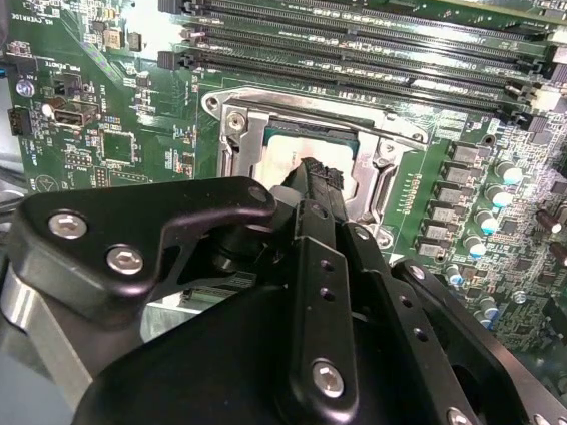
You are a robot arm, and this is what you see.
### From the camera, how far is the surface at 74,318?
About 2.6in

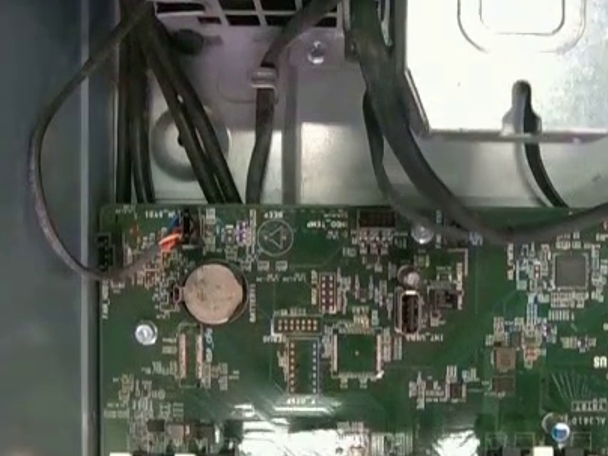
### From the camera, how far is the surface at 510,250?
About 8.0in

